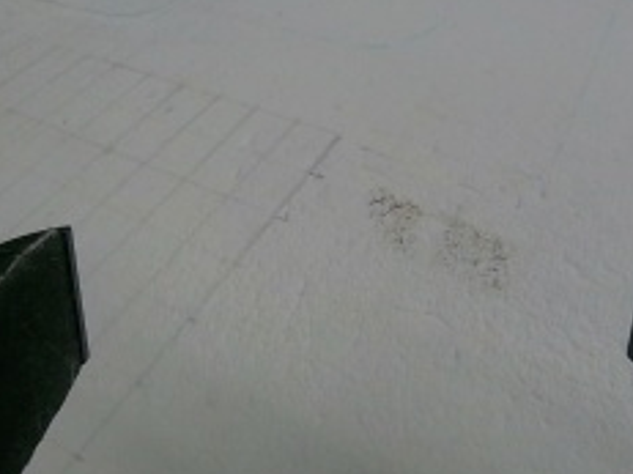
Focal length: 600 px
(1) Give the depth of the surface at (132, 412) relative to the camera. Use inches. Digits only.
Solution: 6.2
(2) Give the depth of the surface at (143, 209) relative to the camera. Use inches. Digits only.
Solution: 8.2
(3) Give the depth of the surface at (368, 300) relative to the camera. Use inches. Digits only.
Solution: 7.1
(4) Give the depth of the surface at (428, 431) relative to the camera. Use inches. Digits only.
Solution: 6.0
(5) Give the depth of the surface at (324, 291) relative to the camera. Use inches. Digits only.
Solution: 7.2
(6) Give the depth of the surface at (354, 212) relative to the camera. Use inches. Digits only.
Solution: 8.0
